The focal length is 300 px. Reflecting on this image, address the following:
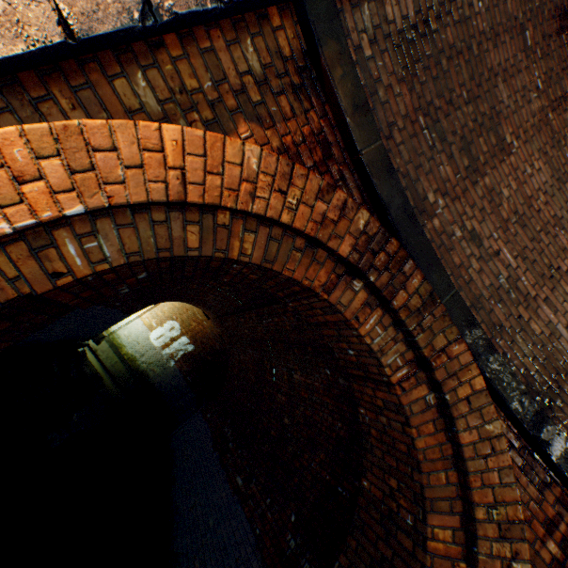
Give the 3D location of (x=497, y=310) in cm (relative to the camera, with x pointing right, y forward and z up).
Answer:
(204, 287, -25)

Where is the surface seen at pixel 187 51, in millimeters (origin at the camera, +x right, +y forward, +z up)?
(-549, 1708, 1326)

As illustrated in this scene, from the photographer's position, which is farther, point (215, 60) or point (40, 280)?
point (215, 60)

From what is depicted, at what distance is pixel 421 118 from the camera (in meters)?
2.70

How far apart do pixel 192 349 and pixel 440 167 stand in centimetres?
1526

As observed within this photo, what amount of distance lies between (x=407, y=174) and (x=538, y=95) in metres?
2.52

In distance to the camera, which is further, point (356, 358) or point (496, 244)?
point (496, 244)

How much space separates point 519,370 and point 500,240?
4.17ft

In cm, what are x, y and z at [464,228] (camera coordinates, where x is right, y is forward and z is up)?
(172, 288, 53)

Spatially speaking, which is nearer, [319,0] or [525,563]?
[319,0]

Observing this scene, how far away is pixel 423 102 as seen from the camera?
270 cm

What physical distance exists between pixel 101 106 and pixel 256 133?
0.87 metres

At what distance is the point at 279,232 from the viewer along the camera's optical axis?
2079 mm

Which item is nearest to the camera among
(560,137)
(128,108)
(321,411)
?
(128,108)

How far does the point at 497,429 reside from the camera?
2.39 metres

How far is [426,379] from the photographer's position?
97.1 inches

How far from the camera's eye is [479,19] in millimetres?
3007

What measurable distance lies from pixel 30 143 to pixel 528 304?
4.04 m

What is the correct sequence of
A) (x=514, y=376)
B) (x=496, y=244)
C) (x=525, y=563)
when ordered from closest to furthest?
(x=525, y=563), (x=514, y=376), (x=496, y=244)

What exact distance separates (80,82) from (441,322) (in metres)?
2.80

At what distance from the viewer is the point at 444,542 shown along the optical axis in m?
2.20

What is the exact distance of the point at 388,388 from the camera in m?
2.48

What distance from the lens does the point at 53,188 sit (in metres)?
1.37
